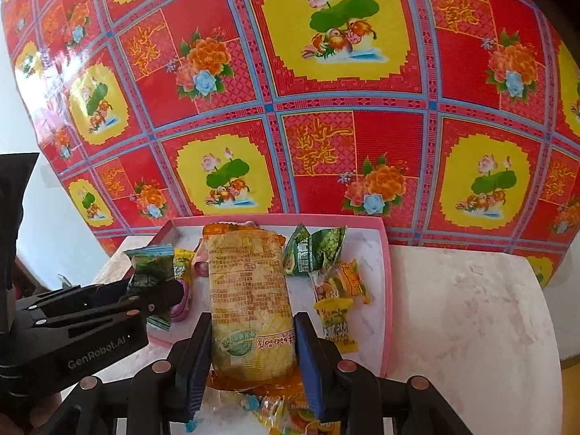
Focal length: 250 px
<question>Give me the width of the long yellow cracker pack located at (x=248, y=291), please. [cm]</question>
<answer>3.7 cm.</answer>
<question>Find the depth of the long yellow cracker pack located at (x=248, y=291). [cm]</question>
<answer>11.9 cm.</answer>
